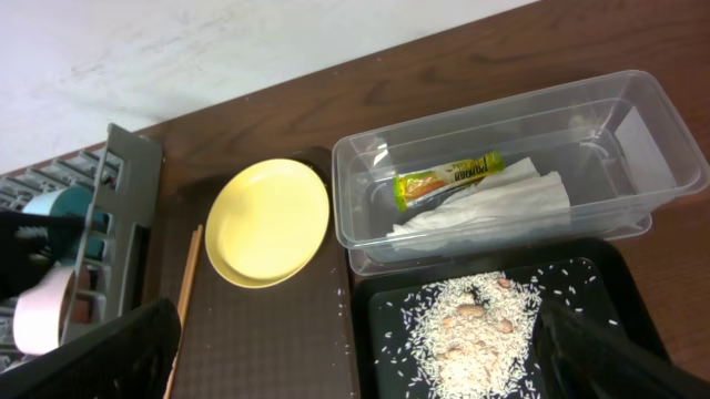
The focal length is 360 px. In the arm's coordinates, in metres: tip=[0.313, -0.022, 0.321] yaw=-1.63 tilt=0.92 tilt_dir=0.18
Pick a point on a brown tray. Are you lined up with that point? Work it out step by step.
Brown tray: at (267, 349)
Going straight down, the gripper lands at: (447, 363)
Error right in the image ≈ -0.209 m
Error up in the image ≈ 0.016 m
Image right, in the arm's axes = (cos(yaw), sin(yaw)) = (cos(-1.63), sin(-1.63)) = (-0.059, -0.998)
Image up, in the arm's axes = (-sin(yaw), cos(yaw)) = (0.998, -0.059)
Move = error right · image right + error up · image up = -0.209 · (-0.059, -0.998) + 0.016 · (0.998, -0.059) = (0.028, 0.208) m
Target = tip + move = (0.313, -0.022) + (0.028, 0.208) = (0.341, 0.186) m
Length of the move = √(0.028² + 0.208²) = 0.210 m
Lined up (within 0.02 m)? 0.210 ≥ 0.02, so no
